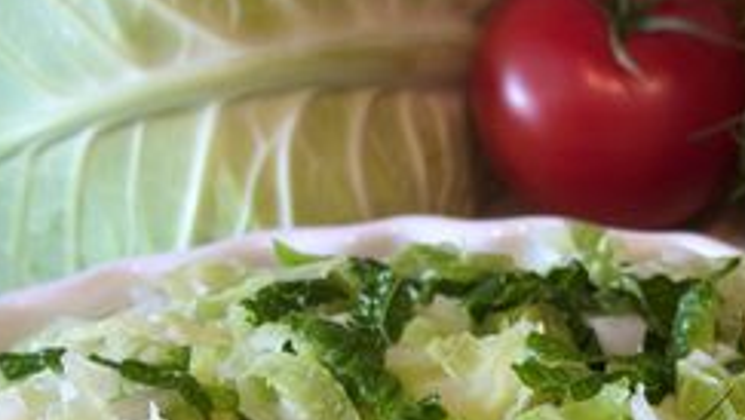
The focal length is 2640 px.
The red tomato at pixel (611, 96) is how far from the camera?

approximately 28.3 inches

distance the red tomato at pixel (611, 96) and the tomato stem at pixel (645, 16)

approximately 1.1 inches

